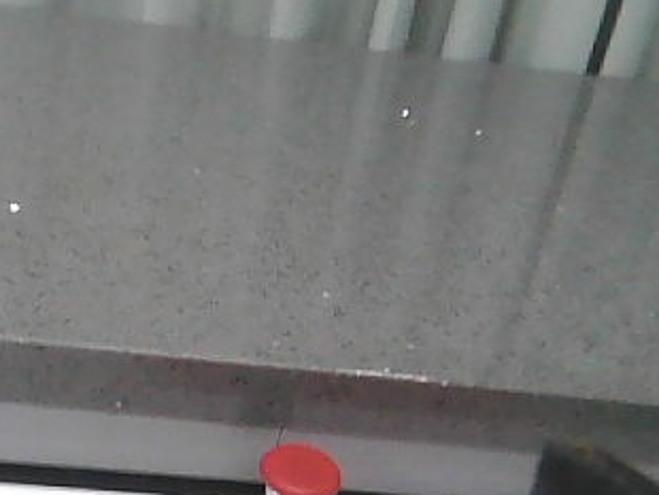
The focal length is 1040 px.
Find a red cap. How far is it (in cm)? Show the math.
Pixel: (300, 474)
Endpoints: (265, 454), (337, 490)
Size in pixels = √((337 - 265)² + (490 - 454)²) = 80 px
Real size ≈ 3.8 cm
Distance from the camera = focal length · real size / size in pixels = 1040 · 3.8 / 80 = 49.4 cm
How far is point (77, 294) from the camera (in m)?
0.57
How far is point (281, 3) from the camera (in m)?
1.02
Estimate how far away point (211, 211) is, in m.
0.69
